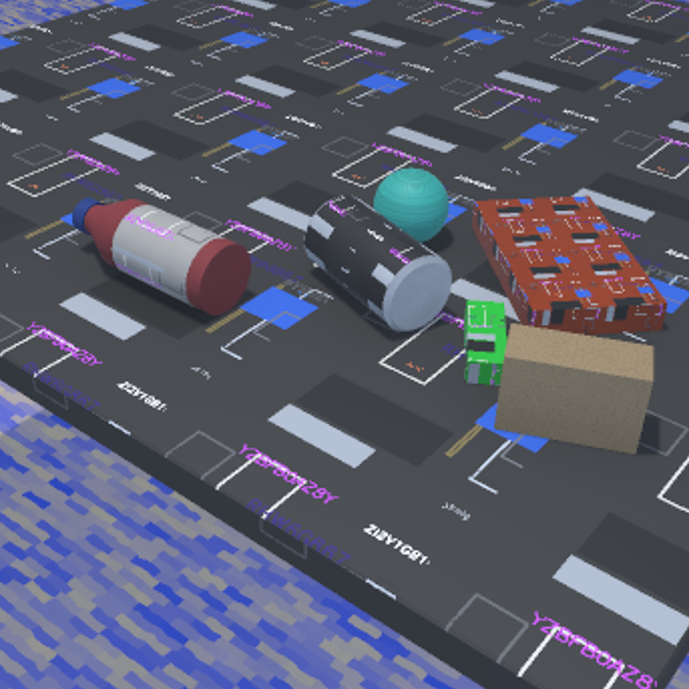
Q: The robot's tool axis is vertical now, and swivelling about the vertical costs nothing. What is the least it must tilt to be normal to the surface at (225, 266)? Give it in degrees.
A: 90°.
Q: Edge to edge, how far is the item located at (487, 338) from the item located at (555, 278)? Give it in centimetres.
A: 1.6cm.
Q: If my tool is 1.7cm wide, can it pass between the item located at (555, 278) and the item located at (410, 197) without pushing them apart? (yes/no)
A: Yes.
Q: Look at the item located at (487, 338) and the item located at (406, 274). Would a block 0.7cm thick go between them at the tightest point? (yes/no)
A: Yes.
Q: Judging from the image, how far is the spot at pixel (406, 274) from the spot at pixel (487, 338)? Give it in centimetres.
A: 7.7cm.
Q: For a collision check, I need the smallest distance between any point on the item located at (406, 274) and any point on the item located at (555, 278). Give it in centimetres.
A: 5.6cm.
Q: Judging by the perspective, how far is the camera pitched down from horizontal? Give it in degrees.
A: 35°.
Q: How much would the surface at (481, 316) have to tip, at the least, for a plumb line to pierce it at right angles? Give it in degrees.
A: 0°.
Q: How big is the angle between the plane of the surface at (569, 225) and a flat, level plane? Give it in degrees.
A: 0°.
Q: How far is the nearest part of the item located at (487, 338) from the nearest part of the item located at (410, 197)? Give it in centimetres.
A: 10.3cm.
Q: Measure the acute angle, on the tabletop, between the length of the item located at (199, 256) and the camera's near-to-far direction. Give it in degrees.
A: 54°.
